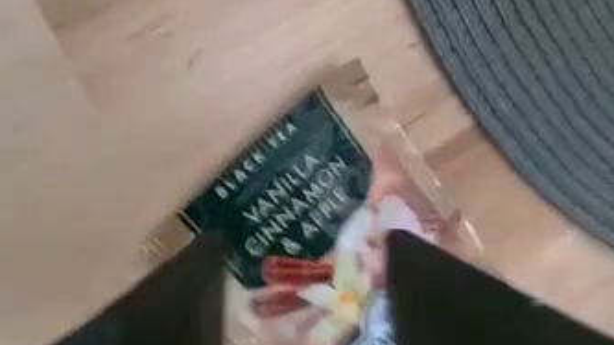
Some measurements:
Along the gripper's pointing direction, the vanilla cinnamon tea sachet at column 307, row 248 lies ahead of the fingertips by 2.7 cm.
